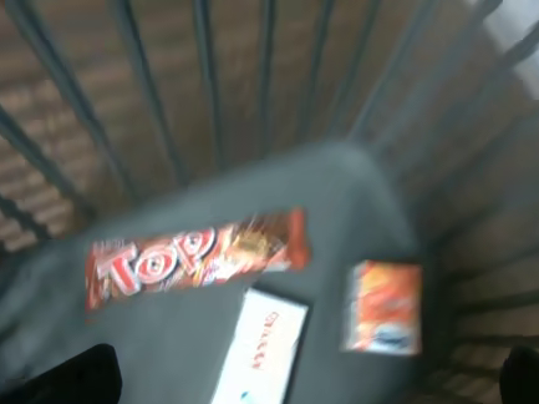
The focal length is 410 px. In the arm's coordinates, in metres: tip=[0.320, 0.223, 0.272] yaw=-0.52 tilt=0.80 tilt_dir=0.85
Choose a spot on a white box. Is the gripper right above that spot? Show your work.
White box: pixel (254, 368)
Spot straight below the gripper: (244, 362)
Error right in the image: about 0.008 m
Error up in the image: about -0.004 m
Image right, in the arm's axes = (cos(yaw), sin(yaw)) = (cos(-0.52), sin(-0.52)) = (0.868, -0.497)
Image up, in the arm's axes = (-sin(yaw), cos(yaw)) = (0.497, 0.868)
Move = error right * image right + error up * image up = 0.008 * (0.868, -0.497) + (-0.004) * (0.497, 0.868) = (0.005, -0.007) m
Target = tip + move = (0.320, 0.223) + (0.005, -0.007) = (0.325, 0.216) m
Length of the move = sqrt(0.005^2 + (-0.007)^2) = 0.009 m
Lined up (within 0.02 m)? 0.009 < 0.02, so yes
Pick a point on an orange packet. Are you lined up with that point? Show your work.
Orange packet: pixel (385, 306)
Spot straight below the gripper: (244, 362)
Error right in the image: about 0.111 m
Error up in the image: about 0.045 m
Image right, in the arm's axes = (cos(yaw), sin(yaw)) = (cos(-0.52), sin(-0.52)) = (0.868, -0.497)
Image up, in the arm's axes = (-sin(yaw), cos(yaw)) = (0.497, 0.868)
Move = error right * image right + error up * image up = 0.111 * (0.868, -0.497) + 0.045 * (0.497, 0.868) = (0.119, -0.016) m
Target = tip + move = (0.320, 0.223) + (0.119, -0.016) = (0.439, 0.207) m
Length of the move = sqrt(0.119^2 + (-0.016)^2) = 0.120 m
Lined up (within 0.02 m)? 0.120 >= 0.02, so no
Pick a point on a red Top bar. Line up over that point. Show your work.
Red Top bar: pixel (198, 258)
Spot straight below the gripper: (244, 362)
Error right in the image: about -0.042 m
Error up in the image: about 0.082 m
Image right, in the arm's axes = (cos(yaw), sin(yaw)) = (cos(-0.52), sin(-0.52)) = (0.868, -0.497)
Image up, in the arm's axes = (-sin(yaw), cos(yaw)) = (0.497, 0.868)
Move = error right * image right + error up * image up = -0.042 * (0.868, -0.497) + 0.082 * (0.497, 0.868) = (0.004, 0.092) m
Target = tip + move = (0.320, 0.223) + (0.004, 0.092) = (0.324, 0.315) m
Length of the move = sqrt(0.004^2 + 0.092^2) = 0.092 m
Already lined up (within 0.02 m)? 0.092 >= 0.02, so no
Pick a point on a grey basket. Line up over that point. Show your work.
Grey basket: pixel (154, 75)
Spot straight below the gripper: (244, 362)
Error right in the image: about -0.065 m
Error up in the image: about 0.146 m
Image right, in the arm's axes = (cos(yaw), sin(yaw)) = (cos(-0.52), sin(-0.52)) = (0.868, -0.497)
Image up, in the arm's axes = (-sin(yaw), cos(yaw)) = (0.497, 0.868)
Move = error right * image right + error up * image up = -0.065 * (0.868, -0.497) + 0.146 * (0.497, 0.868) = (0.016, 0.159) m
Target = tip + move = (0.320, 0.223) + (0.016, 0.159) = (0.336, 0.382) m
Length of the move = sqrt(0.016^2 + 0.159^2) = 0.160 m
Already lined up (within 0.02 m)? 0.160 >= 0.02, so no
